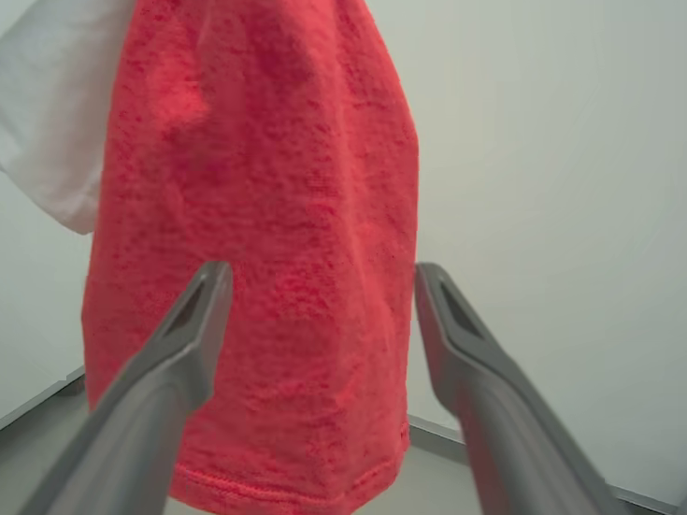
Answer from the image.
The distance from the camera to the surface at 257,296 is 14.9 centimeters.
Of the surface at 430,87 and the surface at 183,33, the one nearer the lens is the surface at 183,33.
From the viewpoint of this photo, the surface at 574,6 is 51.6 centimeters away.
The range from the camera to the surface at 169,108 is 15.0 centimeters.
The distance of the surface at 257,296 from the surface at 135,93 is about 8.1 centimeters.
